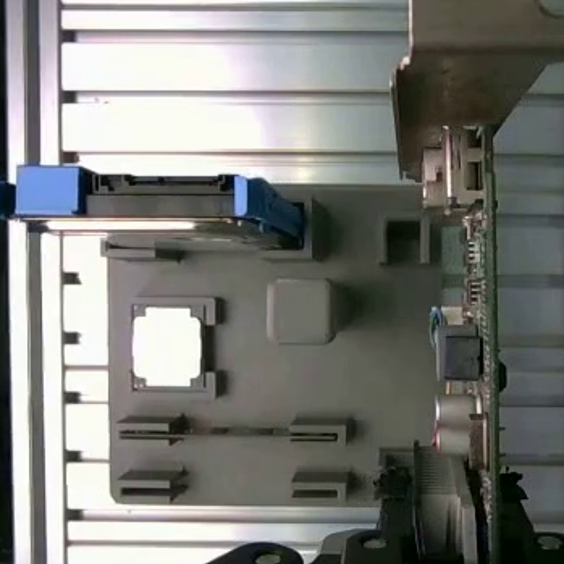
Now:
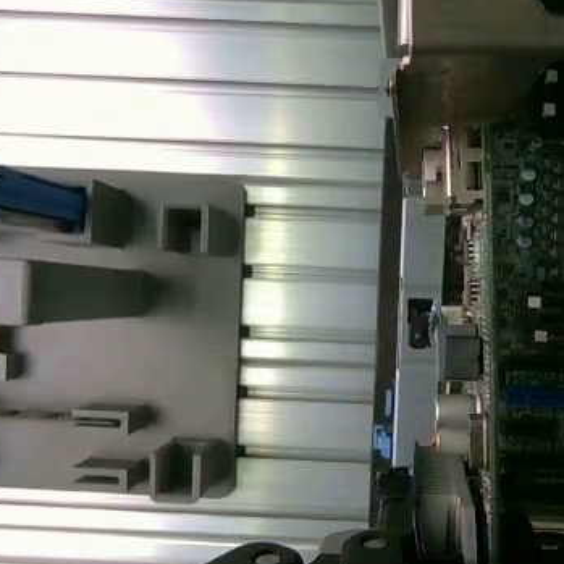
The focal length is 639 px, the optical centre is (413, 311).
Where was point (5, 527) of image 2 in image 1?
[208, 545]
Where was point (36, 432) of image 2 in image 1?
[242, 449]
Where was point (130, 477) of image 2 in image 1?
[347, 490]
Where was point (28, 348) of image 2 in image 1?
[228, 366]
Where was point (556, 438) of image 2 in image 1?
out of view
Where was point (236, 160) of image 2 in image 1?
hidden
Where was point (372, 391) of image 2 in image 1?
out of view
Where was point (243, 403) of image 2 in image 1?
hidden
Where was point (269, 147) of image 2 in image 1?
hidden
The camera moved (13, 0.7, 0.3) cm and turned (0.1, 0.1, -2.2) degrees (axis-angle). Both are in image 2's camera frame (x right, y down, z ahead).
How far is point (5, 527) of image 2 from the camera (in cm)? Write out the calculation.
In image 1: (208, 545)
Lens distortion: too large to triangulate
Depth ≈ 42.5 cm
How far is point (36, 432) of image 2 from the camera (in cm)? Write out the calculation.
In image 1: (242, 449)
Lens distortion: small
With the camera's turn undone = (242, 449) rotated by (-0.1, -0.1, 2.2) degrees = (236, 444)
Shift in x = 236 − 36 = 200 px
Pixels from centre = 236 − 413 = -177 px
Depth = (focal length × move right − pixels from centre × move ahead) ÷ shift = (639 × 13 − (-177) × 0.3) ÷ 200 = (8307 − (-53.1)) ÷ 200 = 8360.1 ÷ 200 = 41.8 cm
